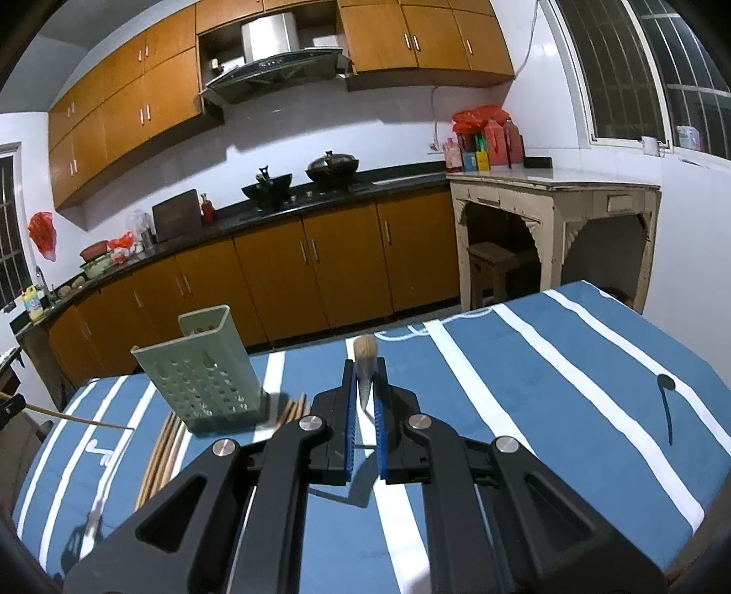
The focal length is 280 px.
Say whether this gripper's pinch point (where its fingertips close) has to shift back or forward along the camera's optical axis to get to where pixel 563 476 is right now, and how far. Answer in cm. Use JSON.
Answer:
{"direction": "forward", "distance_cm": 4.1}

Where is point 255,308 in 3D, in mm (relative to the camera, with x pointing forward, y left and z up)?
(1481, 606, -66)

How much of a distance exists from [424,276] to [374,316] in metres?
0.364

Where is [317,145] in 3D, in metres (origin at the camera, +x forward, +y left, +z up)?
(1.669, 0.318, 1.009)

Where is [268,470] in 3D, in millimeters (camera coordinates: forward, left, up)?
(58, 24, -44)

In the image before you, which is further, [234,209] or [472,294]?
[234,209]

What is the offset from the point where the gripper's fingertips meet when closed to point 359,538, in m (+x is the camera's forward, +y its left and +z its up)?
(0.041, 0.006, -0.165)

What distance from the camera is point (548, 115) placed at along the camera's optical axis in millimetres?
1178

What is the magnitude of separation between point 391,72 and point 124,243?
7.351ft

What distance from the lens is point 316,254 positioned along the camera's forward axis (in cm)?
140.8

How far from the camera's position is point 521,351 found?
1.134ft

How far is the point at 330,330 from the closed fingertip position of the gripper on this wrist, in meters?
1.526

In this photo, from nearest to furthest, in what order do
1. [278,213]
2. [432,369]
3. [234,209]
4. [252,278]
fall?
[432,369], [278,213], [252,278], [234,209]

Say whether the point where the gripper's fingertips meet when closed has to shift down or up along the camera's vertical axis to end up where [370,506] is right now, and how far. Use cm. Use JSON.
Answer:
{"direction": "down", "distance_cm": 15.0}

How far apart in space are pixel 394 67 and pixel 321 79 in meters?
0.542

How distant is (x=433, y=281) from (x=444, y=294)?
0.117m

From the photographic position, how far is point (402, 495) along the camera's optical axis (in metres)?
0.205

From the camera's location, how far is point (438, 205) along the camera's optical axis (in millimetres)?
1378

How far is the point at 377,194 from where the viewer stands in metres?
1.323

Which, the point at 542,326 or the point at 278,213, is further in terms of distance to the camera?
the point at 278,213

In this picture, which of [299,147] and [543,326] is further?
[299,147]

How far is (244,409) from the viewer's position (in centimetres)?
30.0

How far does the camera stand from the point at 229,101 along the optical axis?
4.456 feet

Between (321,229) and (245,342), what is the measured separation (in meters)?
0.814

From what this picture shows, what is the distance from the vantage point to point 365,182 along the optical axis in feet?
5.870

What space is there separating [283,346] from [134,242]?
58.19 inches

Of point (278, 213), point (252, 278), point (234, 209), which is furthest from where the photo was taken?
point (234, 209)
